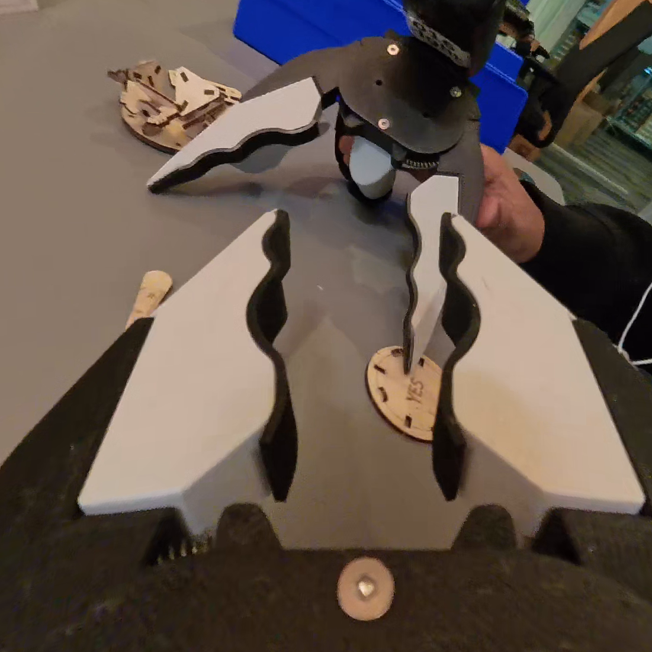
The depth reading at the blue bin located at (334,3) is 386 mm.
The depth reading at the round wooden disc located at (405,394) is 235 mm.
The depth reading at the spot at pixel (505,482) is 68 mm.
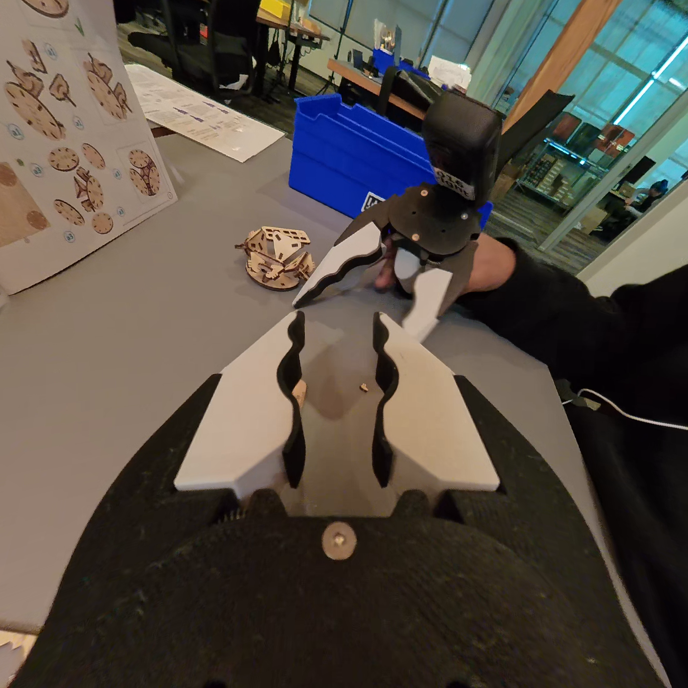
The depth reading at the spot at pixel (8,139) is 168 mm.
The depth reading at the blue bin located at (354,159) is 378 mm.
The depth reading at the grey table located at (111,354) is 180 mm.
